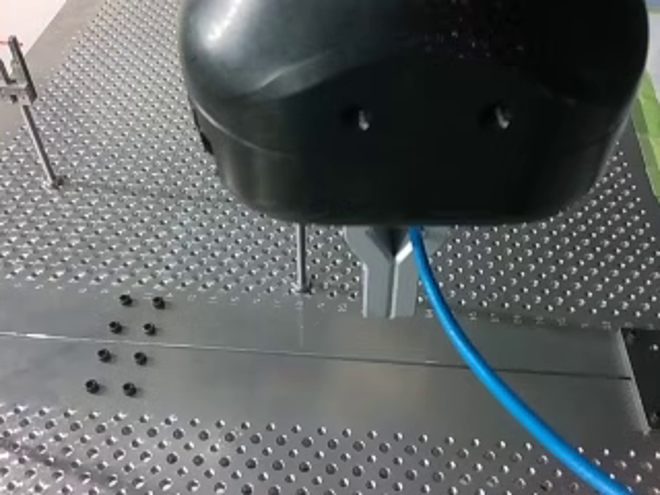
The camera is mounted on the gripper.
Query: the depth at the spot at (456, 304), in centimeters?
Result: 57.9 centimetres
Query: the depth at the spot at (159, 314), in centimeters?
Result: 56.6 centimetres
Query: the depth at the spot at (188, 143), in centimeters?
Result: 74.1 centimetres
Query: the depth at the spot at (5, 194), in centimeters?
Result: 67.3 centimetres
